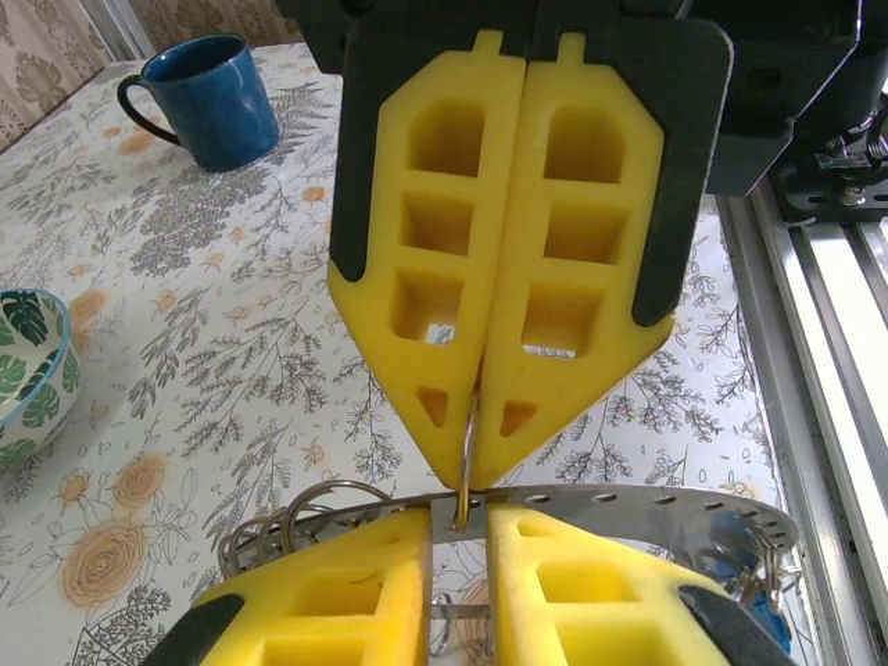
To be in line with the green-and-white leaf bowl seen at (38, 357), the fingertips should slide 261 mm to the left.
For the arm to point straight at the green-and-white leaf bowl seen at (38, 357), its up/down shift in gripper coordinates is 88 mm down.
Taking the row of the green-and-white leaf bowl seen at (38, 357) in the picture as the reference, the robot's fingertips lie below it.
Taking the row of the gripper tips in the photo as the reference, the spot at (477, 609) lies below it.
